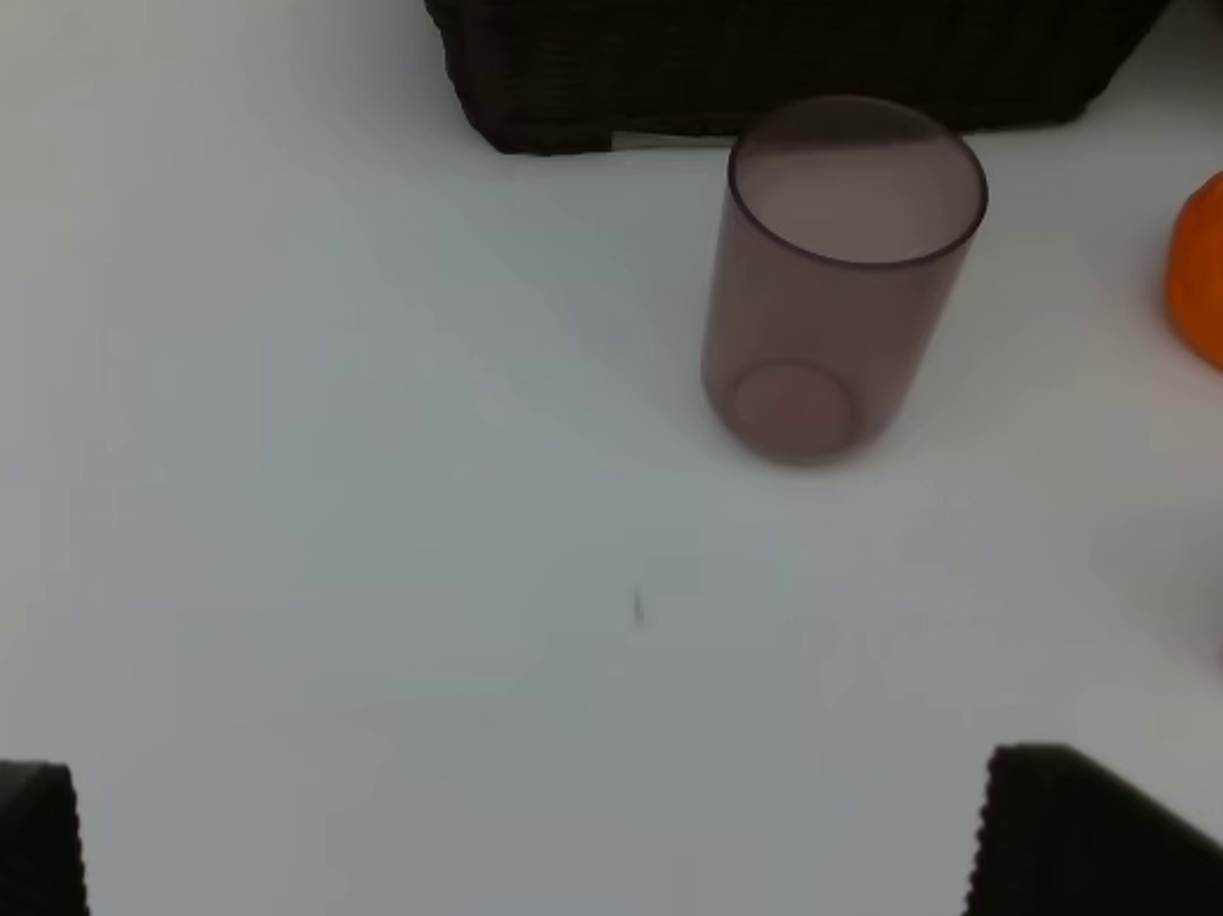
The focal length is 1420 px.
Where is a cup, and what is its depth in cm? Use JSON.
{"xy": [842, 279], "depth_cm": 37.5}
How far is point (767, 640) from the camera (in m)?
0.411
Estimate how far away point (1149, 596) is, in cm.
41.8
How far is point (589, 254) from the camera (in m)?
0.514
